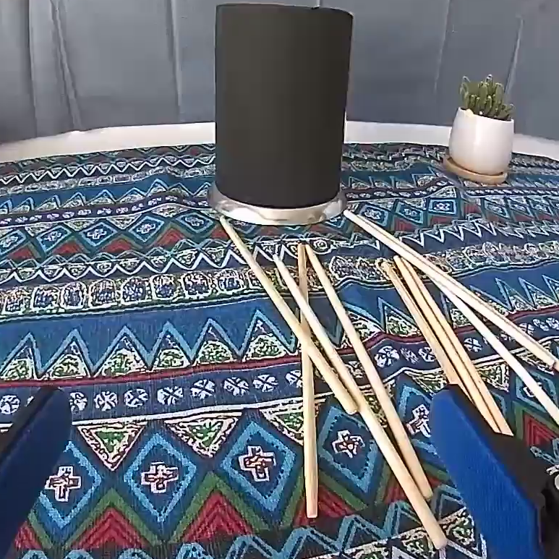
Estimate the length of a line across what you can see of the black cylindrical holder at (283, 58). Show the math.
Actual size ~ 9.9 cm
Opposite edges: (215, 111), (344, 117)
Size in the image = sqrt((344 - 215)**2 + (117 - 111)**2) = 129 px
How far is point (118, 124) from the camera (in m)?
0.593
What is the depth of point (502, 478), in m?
0.067
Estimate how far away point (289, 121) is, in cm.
30.6
